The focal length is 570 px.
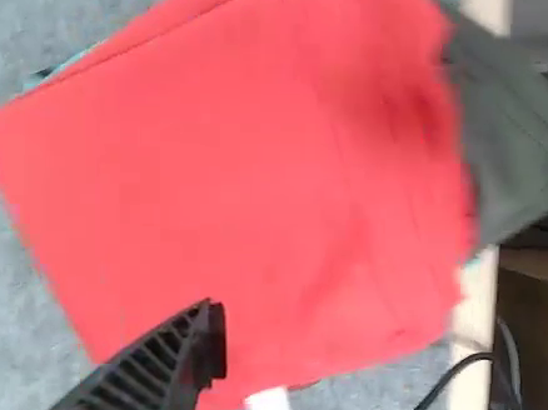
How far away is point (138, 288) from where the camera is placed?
0.767 ft

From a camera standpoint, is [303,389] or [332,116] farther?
[303,389]

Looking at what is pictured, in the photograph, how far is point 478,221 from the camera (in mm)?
229

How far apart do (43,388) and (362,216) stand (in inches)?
6.82

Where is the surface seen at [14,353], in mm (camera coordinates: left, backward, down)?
(124, -266, 71)

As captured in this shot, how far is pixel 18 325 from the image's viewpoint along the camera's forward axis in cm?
26.5

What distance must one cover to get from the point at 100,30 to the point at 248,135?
0.285ft

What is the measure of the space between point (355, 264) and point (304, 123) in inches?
2.29

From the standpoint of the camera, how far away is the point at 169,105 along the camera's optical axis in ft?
0.72

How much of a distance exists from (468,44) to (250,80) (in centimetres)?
8.7

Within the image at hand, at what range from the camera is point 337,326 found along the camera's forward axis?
22.6cm

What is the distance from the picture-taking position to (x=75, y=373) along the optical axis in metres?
0.27

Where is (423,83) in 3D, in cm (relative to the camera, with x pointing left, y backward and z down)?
(-5.5, -21.5, -4.5)

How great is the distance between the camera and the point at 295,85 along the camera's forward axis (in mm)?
215

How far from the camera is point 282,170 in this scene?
0.22 meters

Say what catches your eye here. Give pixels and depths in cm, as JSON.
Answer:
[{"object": "folded red shirt", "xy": [248, 174], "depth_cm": 22.2}, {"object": "dark grey garment", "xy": [511, 136], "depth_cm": 22.7}]
